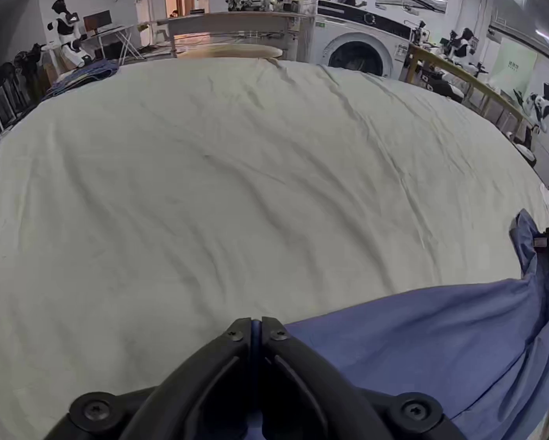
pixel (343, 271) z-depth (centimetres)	18.2
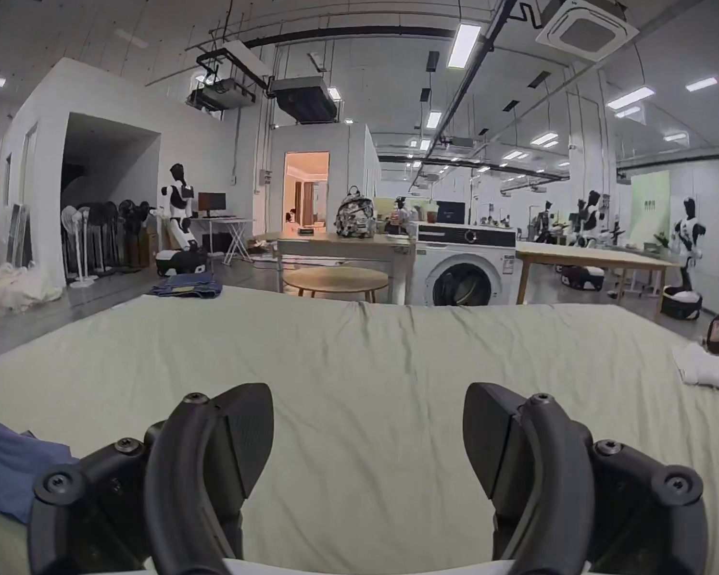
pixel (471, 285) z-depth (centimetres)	151.0
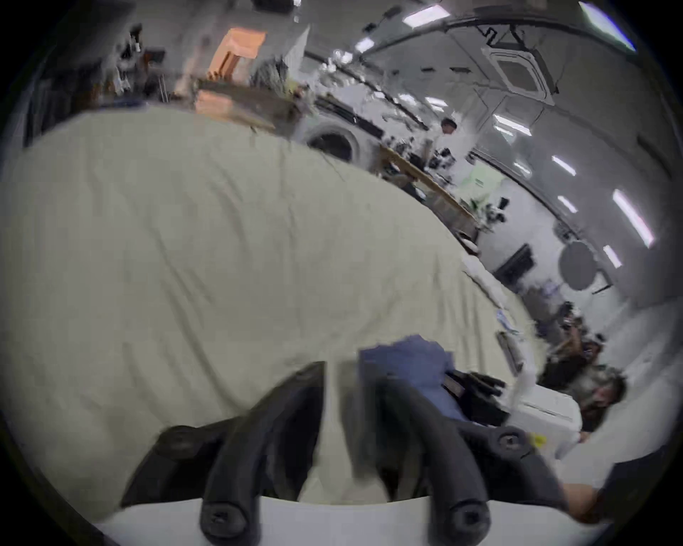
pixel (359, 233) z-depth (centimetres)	41.2
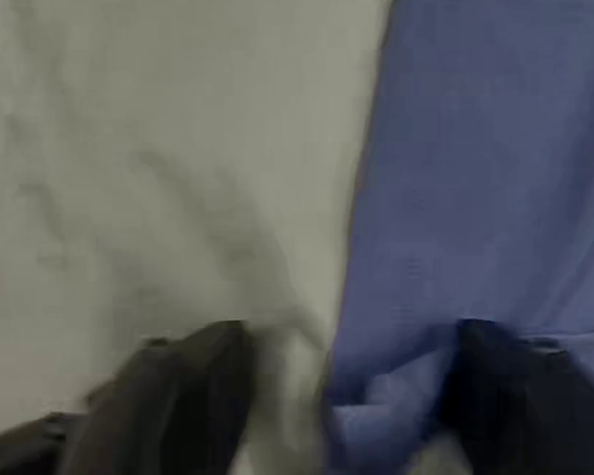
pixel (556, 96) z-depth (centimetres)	15.4
